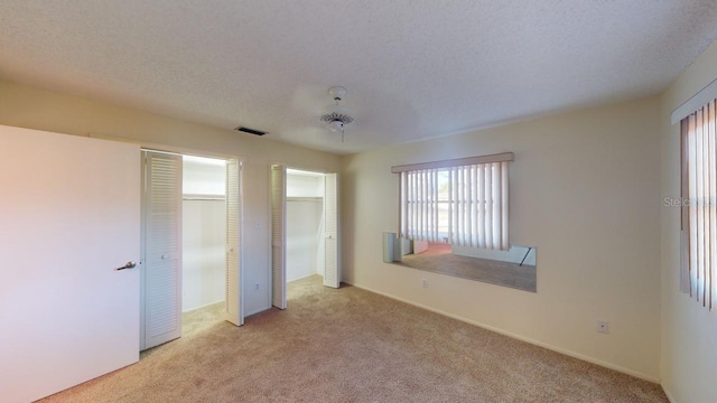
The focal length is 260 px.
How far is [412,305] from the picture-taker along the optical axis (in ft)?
12.6

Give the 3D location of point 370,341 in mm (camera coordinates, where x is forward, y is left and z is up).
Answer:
(2814, -129, -1539)

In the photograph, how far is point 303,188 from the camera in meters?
5.40

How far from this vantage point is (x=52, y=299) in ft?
6.55

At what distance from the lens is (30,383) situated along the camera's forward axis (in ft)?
6.28

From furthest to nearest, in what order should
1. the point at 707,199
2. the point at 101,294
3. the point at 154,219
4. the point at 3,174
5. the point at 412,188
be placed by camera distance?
the point at 412,188
the point at 154,219
the point at 101,294
the point at 3,174
the point at 707,199

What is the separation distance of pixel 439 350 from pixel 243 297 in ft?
8.10

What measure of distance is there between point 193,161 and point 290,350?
3.05 m

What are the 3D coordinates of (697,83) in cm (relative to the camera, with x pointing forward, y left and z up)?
(165, -217, 76)

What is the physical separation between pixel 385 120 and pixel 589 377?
9.95ft

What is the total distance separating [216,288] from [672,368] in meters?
5.07

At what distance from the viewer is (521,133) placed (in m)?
2.91

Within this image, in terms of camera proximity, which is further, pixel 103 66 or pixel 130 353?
pixel 130 353

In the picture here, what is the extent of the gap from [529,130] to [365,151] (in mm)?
2425

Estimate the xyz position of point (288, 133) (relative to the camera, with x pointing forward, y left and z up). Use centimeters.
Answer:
(344, 94, 91)

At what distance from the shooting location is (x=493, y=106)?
2.49 m

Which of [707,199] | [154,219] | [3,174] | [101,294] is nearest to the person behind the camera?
[707,199]

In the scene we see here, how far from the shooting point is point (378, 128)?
3.15m

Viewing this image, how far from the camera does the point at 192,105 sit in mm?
2463

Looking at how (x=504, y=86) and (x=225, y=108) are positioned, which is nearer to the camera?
(x=504, y=86)

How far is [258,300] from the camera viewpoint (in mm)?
3623

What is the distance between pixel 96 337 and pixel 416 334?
3034 millimetres

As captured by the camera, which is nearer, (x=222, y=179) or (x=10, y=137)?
(x=10, y=137)
